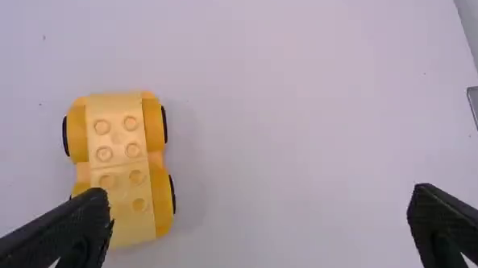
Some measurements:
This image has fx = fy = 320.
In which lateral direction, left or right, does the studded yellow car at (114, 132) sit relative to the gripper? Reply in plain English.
With respect to the fingers, the studded yellow car at (114, 132) is located on the left.
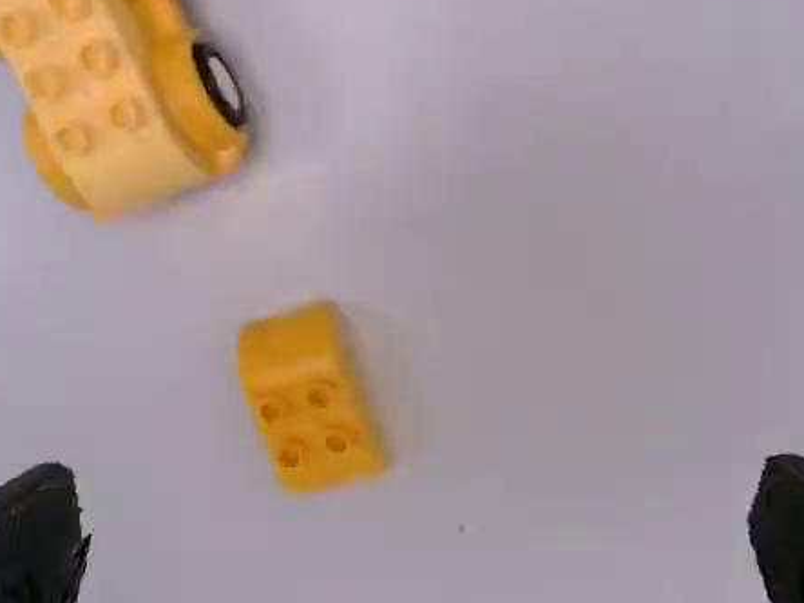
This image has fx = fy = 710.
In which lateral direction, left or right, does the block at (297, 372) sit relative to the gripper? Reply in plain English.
With respect to the fingers, the block at (297, 372) is located on the left.
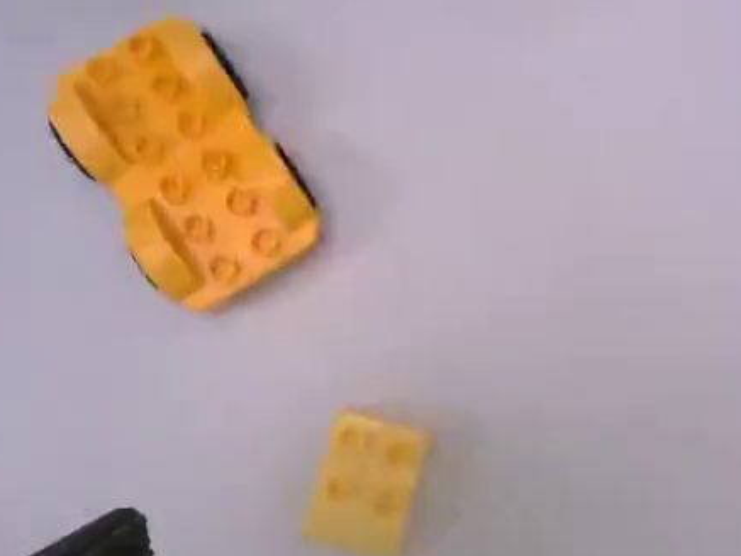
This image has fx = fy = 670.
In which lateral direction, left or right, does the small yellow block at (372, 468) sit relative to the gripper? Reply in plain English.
With respect to the fingers, the small yellow block at (372, 468) is located on the left.
